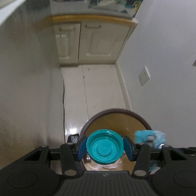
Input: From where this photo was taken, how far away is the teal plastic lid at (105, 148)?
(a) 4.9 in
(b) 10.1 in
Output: (a)
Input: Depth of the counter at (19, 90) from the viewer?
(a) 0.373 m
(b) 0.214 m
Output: (b)
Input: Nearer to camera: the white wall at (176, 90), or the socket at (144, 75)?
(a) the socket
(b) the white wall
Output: (b)
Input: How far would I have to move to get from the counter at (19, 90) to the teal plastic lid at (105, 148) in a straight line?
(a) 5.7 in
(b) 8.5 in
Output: (b)
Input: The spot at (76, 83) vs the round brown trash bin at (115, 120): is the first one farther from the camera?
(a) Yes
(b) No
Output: (a)
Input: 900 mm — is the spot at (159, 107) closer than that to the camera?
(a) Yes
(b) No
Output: (a)
